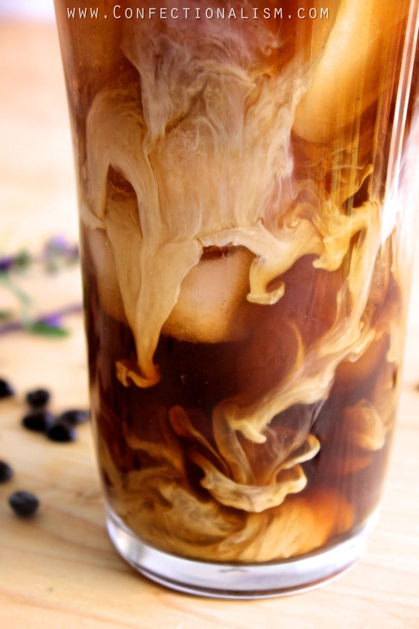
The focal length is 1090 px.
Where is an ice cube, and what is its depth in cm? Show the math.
Location: (213, 300)
Opposite edges: (187, 340), (247, 249)
Size in the image = √((247 - 187)² + (340 - 249)²) = 109 px
Actual size ≈ 2.1 cm
Distance = focal length · actual size / size in the image = 1090 · 2.1 / 109 = 21.0 cm
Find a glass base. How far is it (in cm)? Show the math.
Location: (238, 574)
Opposite edges: (117, 551), (359, 558)
Size in the image = √((359 - 117)² + (558 - 551)²) = 242 px
Actual size ≈ 5.3 cm
Distance = focal length · actual size / size in the image = 1090 · 5.3 / 242 = 23.9 cm
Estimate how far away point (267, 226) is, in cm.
20.9
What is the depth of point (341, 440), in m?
0.23
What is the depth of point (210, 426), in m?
0.23
